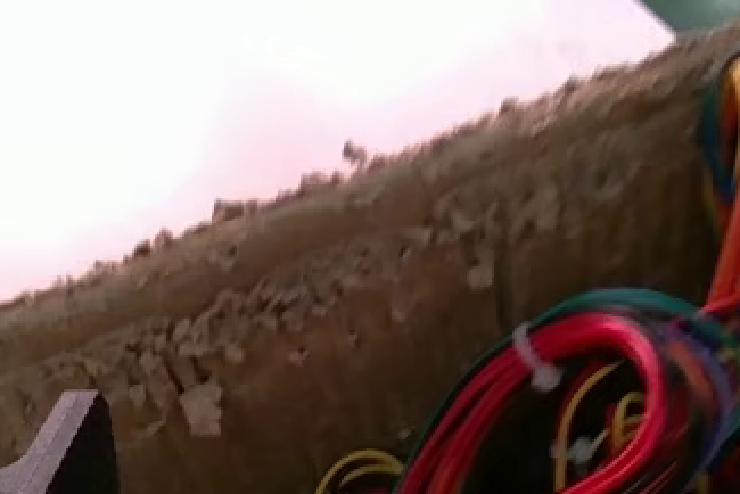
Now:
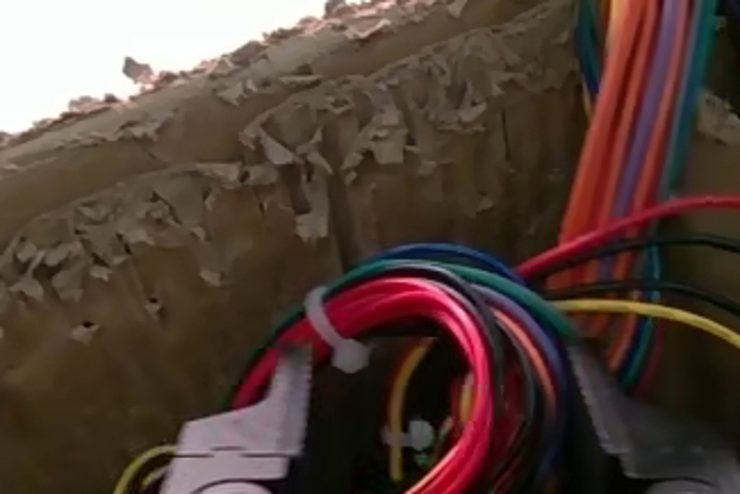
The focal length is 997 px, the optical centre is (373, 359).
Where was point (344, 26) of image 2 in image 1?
[517, 126]
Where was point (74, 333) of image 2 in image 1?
[291, 357]
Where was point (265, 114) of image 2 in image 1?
[453, 191]
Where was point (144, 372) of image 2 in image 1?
[338, 389]
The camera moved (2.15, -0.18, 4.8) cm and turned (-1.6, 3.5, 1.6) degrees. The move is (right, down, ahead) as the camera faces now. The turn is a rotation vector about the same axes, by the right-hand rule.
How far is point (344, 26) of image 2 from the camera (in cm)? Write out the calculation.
Match in image 1: (517, 126)
Lens distortion: small
Without the rotation = (517, 126) rotated by (1.6, -3.5, -1.6) degrees = (449, 95)
Shift in x = 449 − 344 = 105 px
Pixels from centre = 449 − 373 = 76 px
Depth = (focal length × move right − pixels from centre × move ahead) / shift = (997 × 2.15 − 76 × 4.8) / 105 = (2143.55 − 364.8) / 105 = 1778.75 / 105 = 16.9 cm
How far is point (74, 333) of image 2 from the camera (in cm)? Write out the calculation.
Match in image 1: (291, 357)
Lens distortion: small
Without the rotation = (291, 357) rotated by (1.6, -3.5, -1.6) degrees = (229, 332)
Shift in x = 229 − 74 = 155 px
Pixels from centre = 229 − 373 = -144 px
Depth = (focal length × move right − pixels from centre × move ahead) / shift = (997 × 2.15 − (-144) × 4.8) / 155 = (2143.55 − (-691.2)) / 155 = 2834.75 / 155 = 18.3 cm
